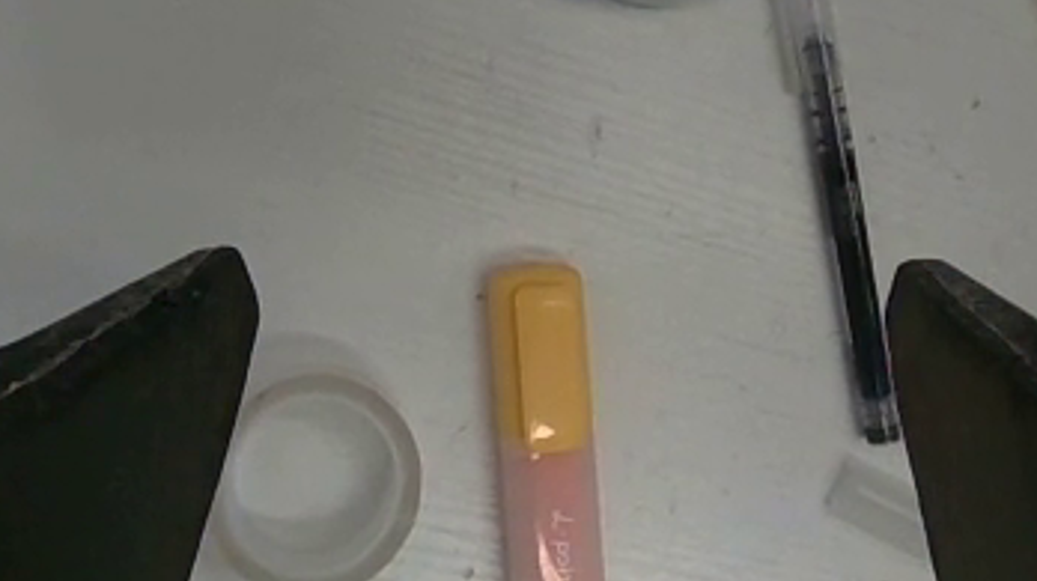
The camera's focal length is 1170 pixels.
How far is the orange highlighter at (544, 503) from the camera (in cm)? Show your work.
Actual size ≈ 2.3 cm
Opposite edges: (503, 506), (596, 500)
Size in the image = √((596 − 503)² + (506 − 500)²) = 93 px
Depth = focal length × actual size ÷ size in the image = 1170 × 2.3 ÷ 93 = 28.9 cm
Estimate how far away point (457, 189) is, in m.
0.299
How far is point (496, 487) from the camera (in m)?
0.297
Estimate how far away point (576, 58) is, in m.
0.308
